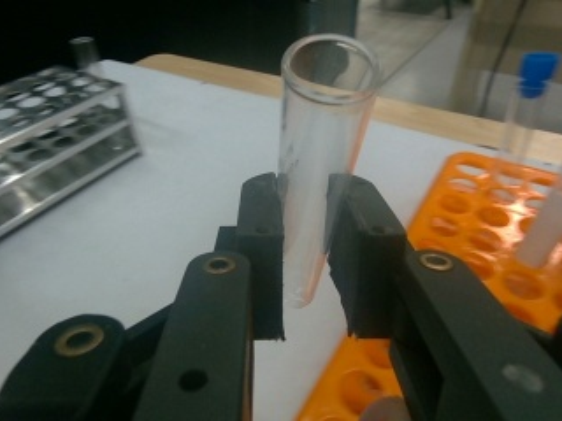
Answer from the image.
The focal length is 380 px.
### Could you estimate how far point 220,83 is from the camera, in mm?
Estimated at 552 mm.

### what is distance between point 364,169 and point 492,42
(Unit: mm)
Best guess: 1248 mm.

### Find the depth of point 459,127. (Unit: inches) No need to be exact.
It's about 17 in away.

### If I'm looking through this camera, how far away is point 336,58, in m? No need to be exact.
Maybe 0.07 m.

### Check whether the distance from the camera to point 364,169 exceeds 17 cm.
yes

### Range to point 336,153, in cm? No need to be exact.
About 7 cm from the camera.

